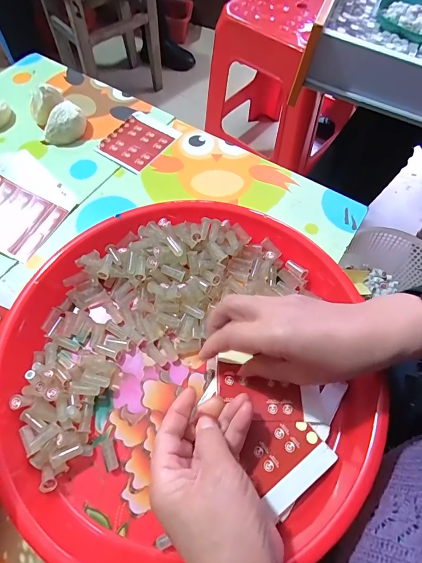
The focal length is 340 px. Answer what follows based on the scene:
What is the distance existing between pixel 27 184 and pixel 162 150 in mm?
178

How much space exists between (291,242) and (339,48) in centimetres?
37.2

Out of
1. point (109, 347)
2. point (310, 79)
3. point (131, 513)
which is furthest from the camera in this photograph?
point (310, 79)

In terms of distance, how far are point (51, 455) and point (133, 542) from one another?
0.092 m

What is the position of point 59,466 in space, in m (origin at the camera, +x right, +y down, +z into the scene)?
(-0.123, 0.150, 0.278)

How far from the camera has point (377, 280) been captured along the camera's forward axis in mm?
861

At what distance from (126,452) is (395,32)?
32.20 inches

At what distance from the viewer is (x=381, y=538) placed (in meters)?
0.232

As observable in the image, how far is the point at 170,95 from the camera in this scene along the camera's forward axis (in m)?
1.476

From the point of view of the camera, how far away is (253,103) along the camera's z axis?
4.039ft

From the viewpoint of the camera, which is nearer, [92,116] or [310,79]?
[92,116]

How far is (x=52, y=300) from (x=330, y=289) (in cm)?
27.8

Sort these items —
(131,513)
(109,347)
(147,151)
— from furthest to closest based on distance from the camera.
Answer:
(147,151) → (109,347) → (131,513)

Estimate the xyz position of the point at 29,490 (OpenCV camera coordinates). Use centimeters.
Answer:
(-13.9, 16.0, 26.1)

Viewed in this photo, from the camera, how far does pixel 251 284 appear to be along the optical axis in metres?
0.356

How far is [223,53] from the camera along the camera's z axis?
0.849m

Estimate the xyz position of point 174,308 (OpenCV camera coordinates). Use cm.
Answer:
(-3.6, 2.6, 33.5)

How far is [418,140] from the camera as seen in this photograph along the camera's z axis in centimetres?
72.6

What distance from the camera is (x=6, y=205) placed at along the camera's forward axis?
0.408 meters

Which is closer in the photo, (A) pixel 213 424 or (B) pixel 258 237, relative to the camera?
(A) pixel 213 424

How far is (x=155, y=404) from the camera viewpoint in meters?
0.305

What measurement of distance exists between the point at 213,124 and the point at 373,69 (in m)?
0.593

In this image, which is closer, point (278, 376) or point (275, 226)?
point (278, 376)
